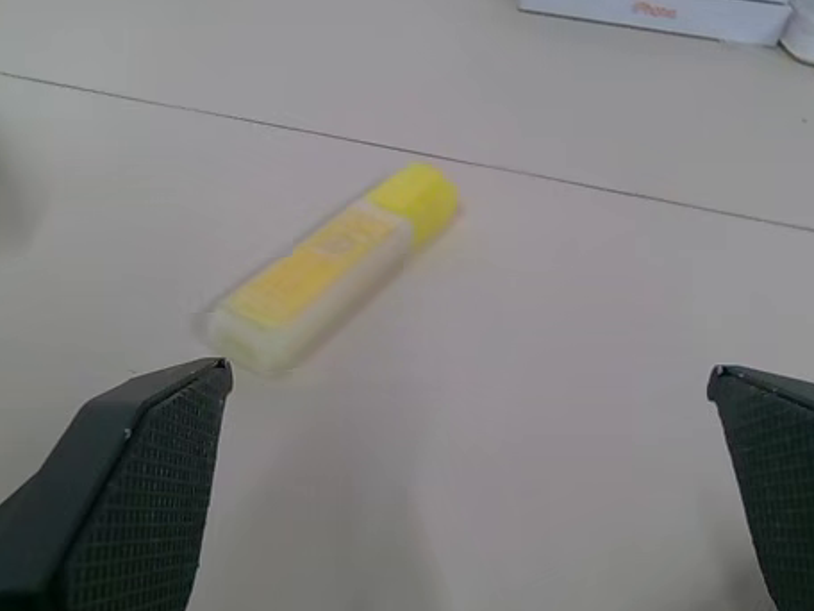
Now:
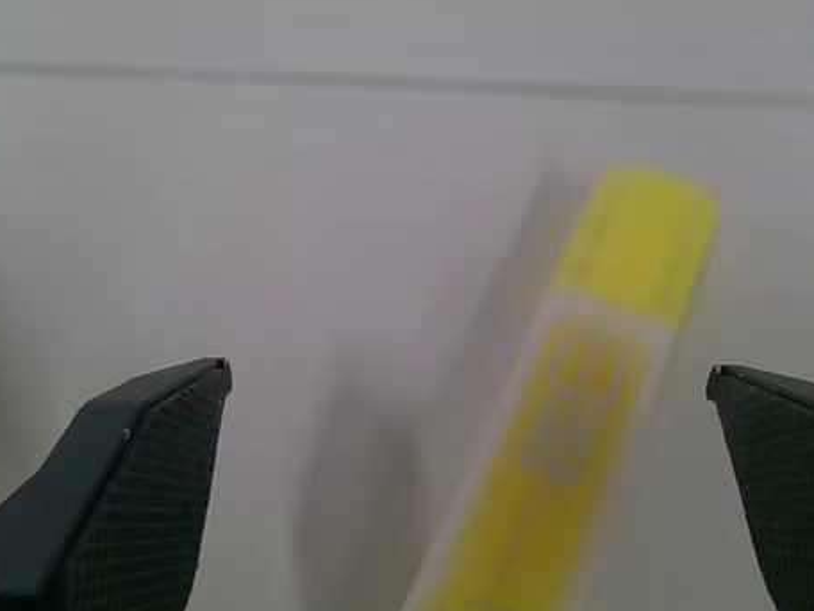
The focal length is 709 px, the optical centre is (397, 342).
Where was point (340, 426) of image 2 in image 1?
[216, 251]
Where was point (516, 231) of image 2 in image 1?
[346, 199]
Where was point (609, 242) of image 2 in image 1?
[387, 196]
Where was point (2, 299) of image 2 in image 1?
[44, 178]
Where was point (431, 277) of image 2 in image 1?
[290, 208]
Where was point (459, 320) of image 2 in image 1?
[299, 226]
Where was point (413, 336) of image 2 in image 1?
[270, 227]
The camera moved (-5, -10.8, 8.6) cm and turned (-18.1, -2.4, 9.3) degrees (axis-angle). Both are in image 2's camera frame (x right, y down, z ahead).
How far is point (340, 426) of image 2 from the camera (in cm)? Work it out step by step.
Match in image 1: (216, 251)
Lens distortion: small
With the camera's turn undone = (216, 251) rotated by (18.1, 2.4, -9.3) degrees = (200, 41)
Parallax in y = 41 - 426 = -385 px
Pixels from centre = 41 - 342 = -301 px
Depth = (focal length * move down - pixels from centre * move ahead) / parallax = (709 * (-10.8) - (-301) * 8.6) / (-385) = (-7657.2 - (-2588.6)) / (-385) = -5068.6 / (-385) = 13.2 cm
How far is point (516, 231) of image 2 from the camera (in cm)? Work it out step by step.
Match in image 1: (346, 199)
Lens distortion: small
With the camera's turn undone = (346, 199) rotated by (18.1, 2.4, -9.3) degrees = (327, -48)
Parallax in y = -48 - 231 = -279 px
Pixels from centre = -48 - 342 = -390 px
Depth = (focal length * move down - pixels from centre * move ahead) / parallax = (709 * (-10.8) - (-390) * 8.6) / (-279) = (-7657.2 - (-3354)) / (-279) = -4303.2 / (-279) = 15.4 cm
